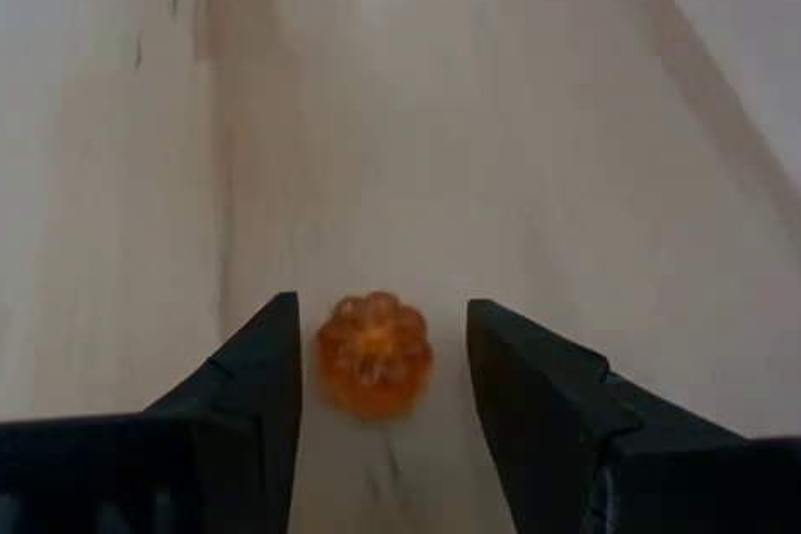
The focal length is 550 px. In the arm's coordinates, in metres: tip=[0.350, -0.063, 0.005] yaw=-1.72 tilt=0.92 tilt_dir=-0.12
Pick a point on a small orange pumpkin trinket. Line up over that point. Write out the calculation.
Small orange pumpkin trinket: pixel (374, 352)
Going straight down, the gripper lands at: (415, 330)
Gap right in the picture ≈ -0.008 m
Gap up in the picture ≈ -0.004 m
Picture right, in the arm's axes = (cos(yaw), sin(yaw)) = (cos(-1.72), sin(-1.72)) = (-0.149, -0.989)
Picture up, in the arm's axes = (-sin(yaw), cos(yaw)) = (0.989, -0.149)
Move = gap right · picture right + gap up · picture up = -0.008 · (-0.149, -0.989) + (-0.004) · (0.989, -0.149) = (-0.003, 0.009) m
Target = tip + move = (0.350, -0.063) + (-0.003, 0.009) = (0.347, -0.054) m
Length of the move = √((-0.003)² + 0.009²) = 0.009 m
Lined up already (within 0.02 m)? 0.009 < 0.02, so yes
